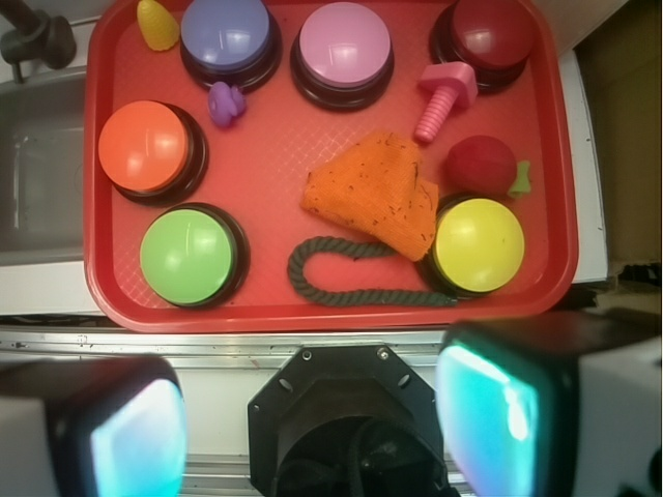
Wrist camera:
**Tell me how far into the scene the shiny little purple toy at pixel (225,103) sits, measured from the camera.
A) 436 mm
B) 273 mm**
B) 273 mm

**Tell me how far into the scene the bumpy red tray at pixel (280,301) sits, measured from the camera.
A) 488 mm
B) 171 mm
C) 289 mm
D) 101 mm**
C) 289 mm

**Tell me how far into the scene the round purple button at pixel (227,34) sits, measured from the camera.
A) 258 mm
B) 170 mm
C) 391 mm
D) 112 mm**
A) 258 mm

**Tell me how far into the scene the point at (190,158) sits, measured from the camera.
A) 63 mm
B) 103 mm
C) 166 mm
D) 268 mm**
D) 268 mm

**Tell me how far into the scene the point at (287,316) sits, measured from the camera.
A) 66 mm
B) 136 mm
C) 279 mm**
C) 279 mm

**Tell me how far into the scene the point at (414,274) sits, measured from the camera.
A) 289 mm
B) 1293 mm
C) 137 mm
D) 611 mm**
A) 289 mm

